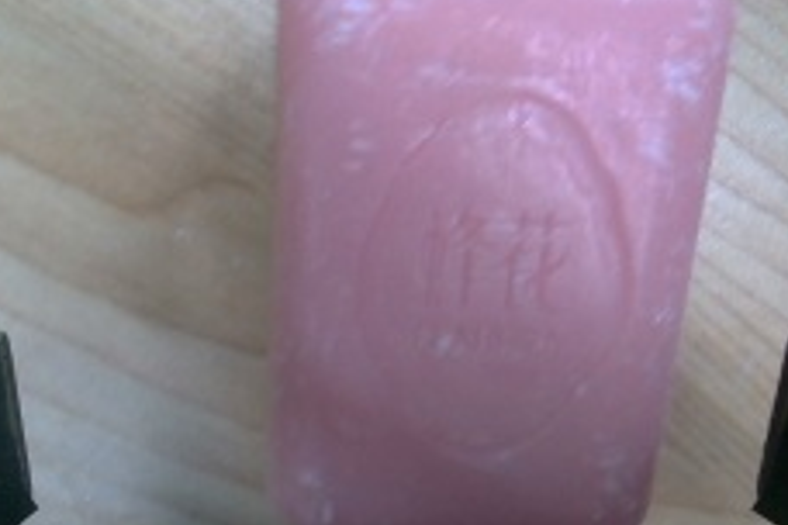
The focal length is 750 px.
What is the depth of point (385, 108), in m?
0.083
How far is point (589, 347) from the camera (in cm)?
8.9
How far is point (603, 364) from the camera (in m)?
0.090
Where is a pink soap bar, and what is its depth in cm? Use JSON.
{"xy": [502, 63], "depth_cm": 8.2}
